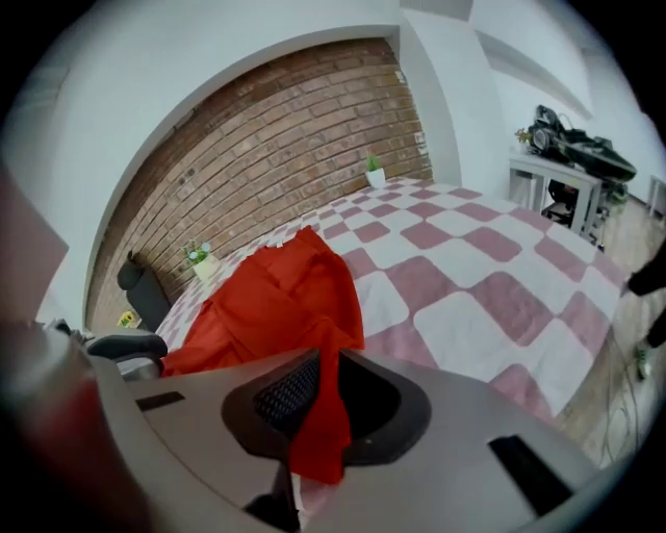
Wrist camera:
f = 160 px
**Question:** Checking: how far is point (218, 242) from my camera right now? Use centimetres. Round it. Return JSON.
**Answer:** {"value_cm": 71}

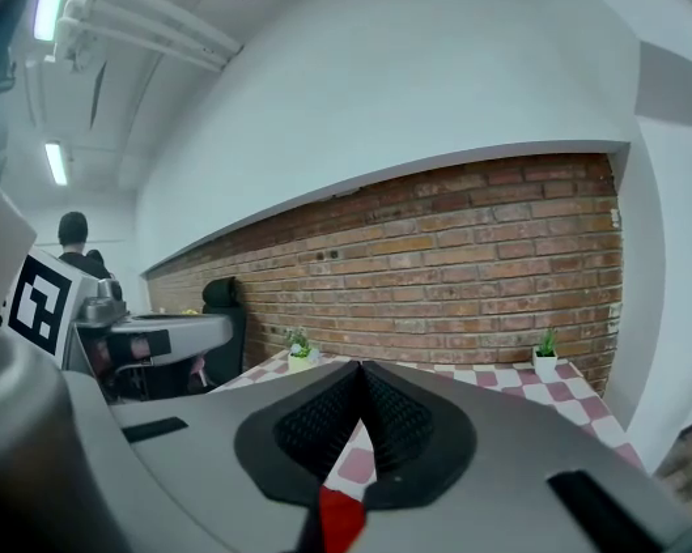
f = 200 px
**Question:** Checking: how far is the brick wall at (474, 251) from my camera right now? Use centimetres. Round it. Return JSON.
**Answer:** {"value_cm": 55}

